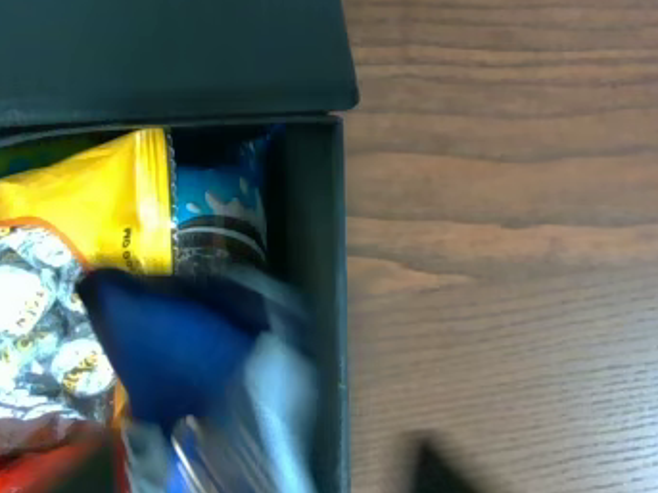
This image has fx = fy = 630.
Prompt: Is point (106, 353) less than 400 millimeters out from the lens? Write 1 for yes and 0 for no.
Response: 1

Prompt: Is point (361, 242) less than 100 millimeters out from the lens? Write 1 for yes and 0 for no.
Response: 0

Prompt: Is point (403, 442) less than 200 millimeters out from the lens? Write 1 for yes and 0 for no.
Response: 0

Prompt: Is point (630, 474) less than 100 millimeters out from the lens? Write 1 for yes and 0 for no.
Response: 0

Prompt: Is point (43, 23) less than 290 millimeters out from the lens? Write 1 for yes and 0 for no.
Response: 1

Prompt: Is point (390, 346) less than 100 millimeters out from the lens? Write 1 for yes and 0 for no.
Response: 0

